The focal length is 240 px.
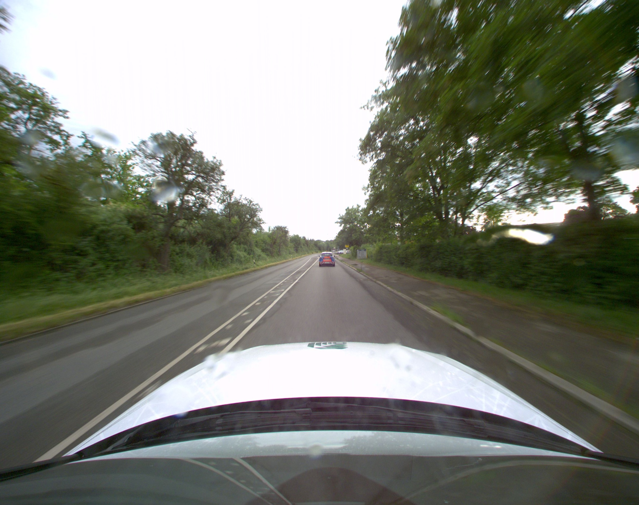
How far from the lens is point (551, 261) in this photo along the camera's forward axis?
259 inches

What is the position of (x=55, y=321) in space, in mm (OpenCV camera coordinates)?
(-6275, 1618, 5585)

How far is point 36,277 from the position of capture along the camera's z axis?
9201mm

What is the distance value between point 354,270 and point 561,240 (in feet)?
45.0

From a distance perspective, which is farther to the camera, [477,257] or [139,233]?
[139,233]

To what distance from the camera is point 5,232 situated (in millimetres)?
8422

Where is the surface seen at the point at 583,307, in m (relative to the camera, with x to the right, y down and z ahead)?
(5.47, 1.17, 5.04)

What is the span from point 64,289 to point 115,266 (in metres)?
3.88

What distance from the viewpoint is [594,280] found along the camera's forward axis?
5.56 metres

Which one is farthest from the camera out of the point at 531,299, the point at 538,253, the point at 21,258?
the point at 21,258

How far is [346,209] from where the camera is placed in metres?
42.4

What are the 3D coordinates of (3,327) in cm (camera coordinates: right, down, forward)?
(-671, 159, 501)

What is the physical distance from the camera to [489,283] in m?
8.31

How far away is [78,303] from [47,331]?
3.27 meters

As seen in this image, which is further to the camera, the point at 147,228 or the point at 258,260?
the point at 258,260

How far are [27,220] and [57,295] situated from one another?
309 centimetres

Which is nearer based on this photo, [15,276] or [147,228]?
[15,276]

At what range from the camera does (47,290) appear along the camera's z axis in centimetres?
895

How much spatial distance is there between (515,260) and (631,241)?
8.90 ft

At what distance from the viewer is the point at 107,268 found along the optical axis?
12.5 meters

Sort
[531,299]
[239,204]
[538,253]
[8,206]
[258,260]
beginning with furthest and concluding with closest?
[258,260] > [239,204] > [8,206] > [538,253] > [531,299]

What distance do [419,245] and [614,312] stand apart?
10483 millimetres

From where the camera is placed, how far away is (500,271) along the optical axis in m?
8.43
